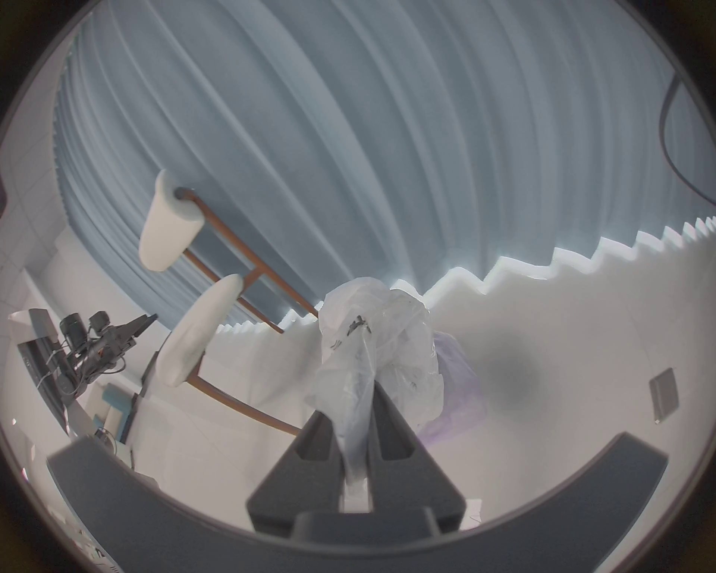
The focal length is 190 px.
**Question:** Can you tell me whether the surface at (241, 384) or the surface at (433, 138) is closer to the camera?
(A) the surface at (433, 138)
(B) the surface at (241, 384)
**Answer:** A

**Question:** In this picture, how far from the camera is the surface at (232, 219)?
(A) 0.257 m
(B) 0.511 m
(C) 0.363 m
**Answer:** B

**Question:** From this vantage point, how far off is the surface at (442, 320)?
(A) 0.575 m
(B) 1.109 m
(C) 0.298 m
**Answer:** A

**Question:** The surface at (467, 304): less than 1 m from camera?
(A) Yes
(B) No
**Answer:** A

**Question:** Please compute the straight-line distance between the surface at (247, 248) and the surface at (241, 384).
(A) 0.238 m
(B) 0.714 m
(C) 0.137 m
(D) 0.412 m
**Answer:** B

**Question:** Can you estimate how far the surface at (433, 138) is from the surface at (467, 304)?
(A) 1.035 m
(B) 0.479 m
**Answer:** B

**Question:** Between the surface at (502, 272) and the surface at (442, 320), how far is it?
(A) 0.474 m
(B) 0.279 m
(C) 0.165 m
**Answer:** B

